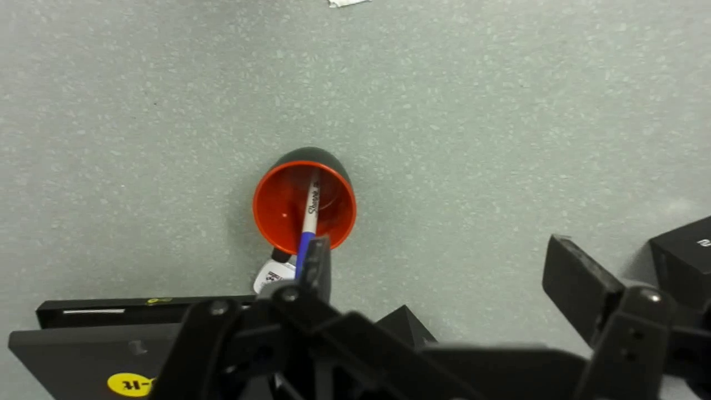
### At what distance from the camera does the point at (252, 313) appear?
115 mm

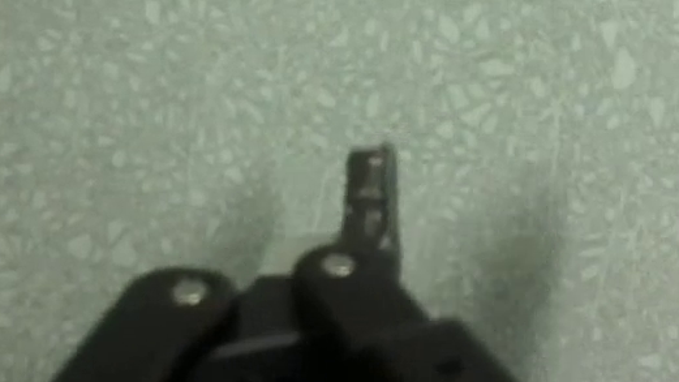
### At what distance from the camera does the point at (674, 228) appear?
210 mm

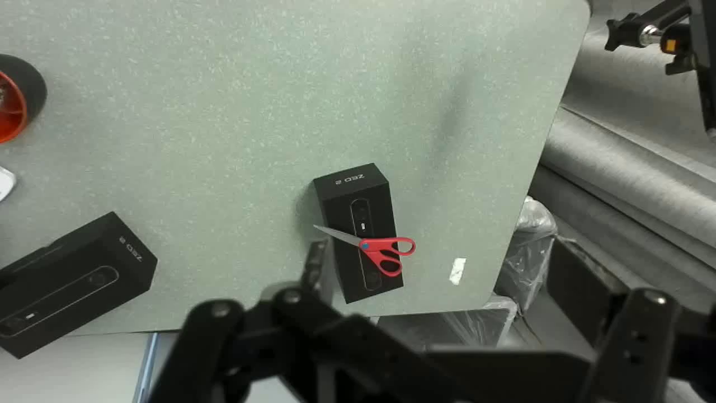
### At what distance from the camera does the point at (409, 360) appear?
84 mm

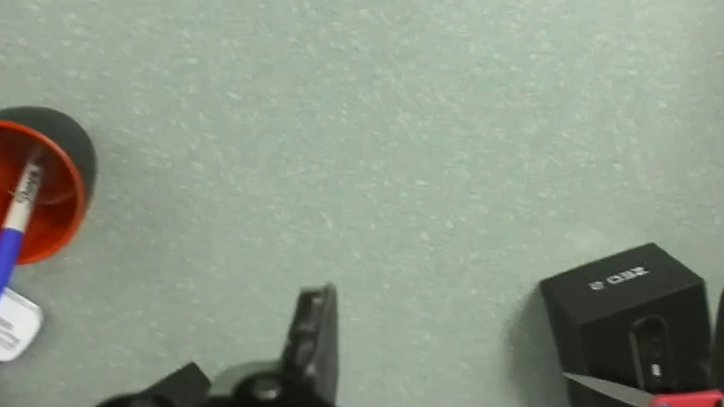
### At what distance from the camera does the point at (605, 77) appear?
533 mm

